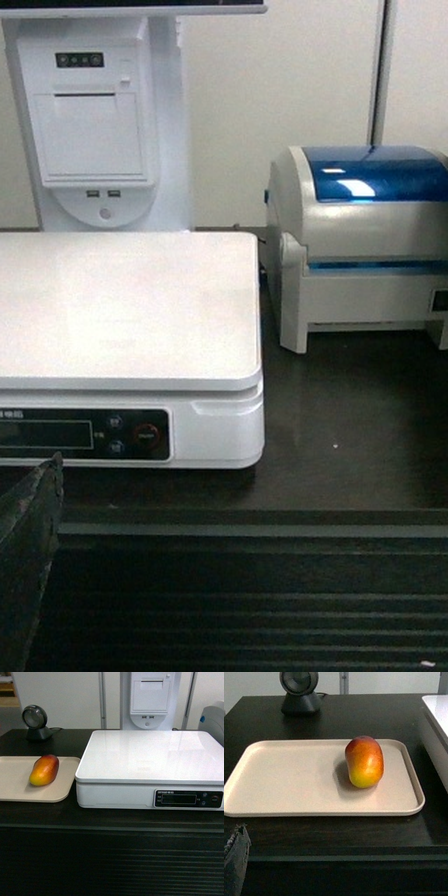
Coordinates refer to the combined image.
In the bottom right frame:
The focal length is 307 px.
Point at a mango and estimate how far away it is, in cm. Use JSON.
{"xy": [364, 761], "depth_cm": 46.1}
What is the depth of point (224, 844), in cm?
8.5
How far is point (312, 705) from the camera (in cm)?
75.2
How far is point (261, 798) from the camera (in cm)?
46.6
